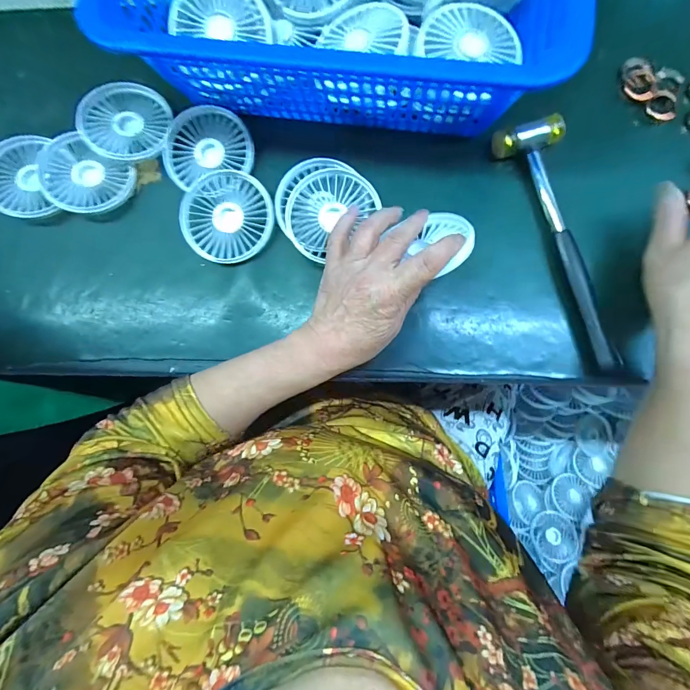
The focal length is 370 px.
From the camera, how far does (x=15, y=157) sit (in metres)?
0.384

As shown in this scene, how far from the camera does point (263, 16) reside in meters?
0.331

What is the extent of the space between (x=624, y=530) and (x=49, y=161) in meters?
0.636

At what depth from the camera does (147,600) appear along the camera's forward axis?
16.1 cm

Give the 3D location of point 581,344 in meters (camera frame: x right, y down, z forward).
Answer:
(0.215, -0.001, 0.332)

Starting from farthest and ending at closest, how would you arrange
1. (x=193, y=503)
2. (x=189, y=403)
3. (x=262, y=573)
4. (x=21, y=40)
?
(x=21, y=40), (x=189, y=403), (x=193, y=503), (x=262, y=573)

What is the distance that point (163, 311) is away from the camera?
37.2cm

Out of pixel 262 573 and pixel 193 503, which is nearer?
pixel 262 573

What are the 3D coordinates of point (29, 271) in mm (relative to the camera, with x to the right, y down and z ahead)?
(-344, -81, 399)

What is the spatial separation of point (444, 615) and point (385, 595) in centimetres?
4.0

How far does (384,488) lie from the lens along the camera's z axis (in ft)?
0.840

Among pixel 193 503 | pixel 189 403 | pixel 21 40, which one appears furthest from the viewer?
pixel 21 40

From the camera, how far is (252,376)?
11.71 inches

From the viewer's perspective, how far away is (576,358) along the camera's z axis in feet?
1.112

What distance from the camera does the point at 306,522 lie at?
0.211m

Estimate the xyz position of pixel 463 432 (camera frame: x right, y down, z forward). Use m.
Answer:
(0.163, 0.120, 0.503)

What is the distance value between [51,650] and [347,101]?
40.2cm

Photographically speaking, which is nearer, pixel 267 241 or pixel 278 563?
pixel 278 563

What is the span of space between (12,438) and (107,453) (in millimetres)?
243

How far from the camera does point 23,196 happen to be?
0.378 meters

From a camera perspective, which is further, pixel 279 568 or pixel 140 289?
pixel 140 289

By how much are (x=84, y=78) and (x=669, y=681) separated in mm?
712

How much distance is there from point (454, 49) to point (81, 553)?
1.389ft
